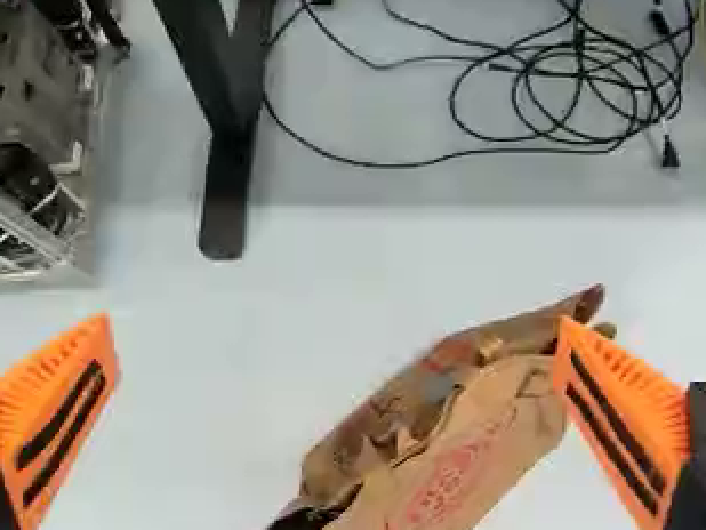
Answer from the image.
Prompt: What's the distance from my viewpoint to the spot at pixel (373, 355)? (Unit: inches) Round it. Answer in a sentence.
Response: The z-distance from the camera to the spot at pixel (373, 355) is 31 inches.

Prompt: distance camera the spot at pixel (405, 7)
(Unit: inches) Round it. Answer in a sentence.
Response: The z-distance from the camera to the spot at pixel (405, 7) is 40 inches.

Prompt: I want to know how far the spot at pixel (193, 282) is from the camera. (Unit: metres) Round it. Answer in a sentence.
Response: The camera is separated from the spot at pixel (193, 282) by 0.84 metres.

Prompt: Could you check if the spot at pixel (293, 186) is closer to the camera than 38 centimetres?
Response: no

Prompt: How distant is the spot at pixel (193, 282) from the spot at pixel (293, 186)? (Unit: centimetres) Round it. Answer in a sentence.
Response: As the crow flies, the spot at pixel (293, 186) to the spot at pixel (193, 282) is 22 centimetres.

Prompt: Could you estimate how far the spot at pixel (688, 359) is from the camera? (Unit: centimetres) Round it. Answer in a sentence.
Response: The camera sees the spot at pixel (688, 359) at a depth of 79 centimetres.

